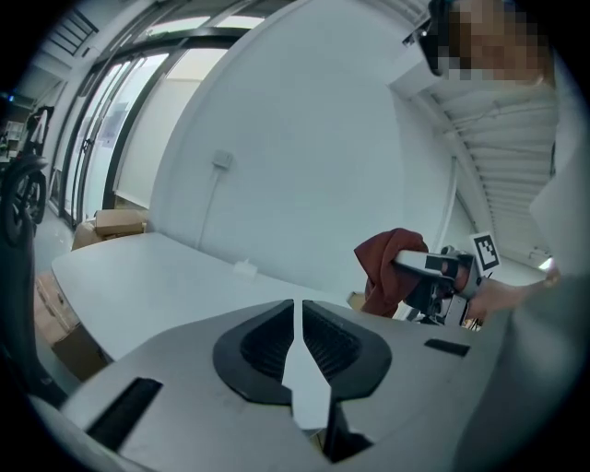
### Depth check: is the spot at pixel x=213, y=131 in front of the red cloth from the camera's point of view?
no

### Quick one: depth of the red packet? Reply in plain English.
I'd need a view that shows the red packet, and this one doesn't.

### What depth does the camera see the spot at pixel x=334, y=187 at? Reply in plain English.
The camera depth at the spot at pixel x=334, y=187 is 74.8 cm.

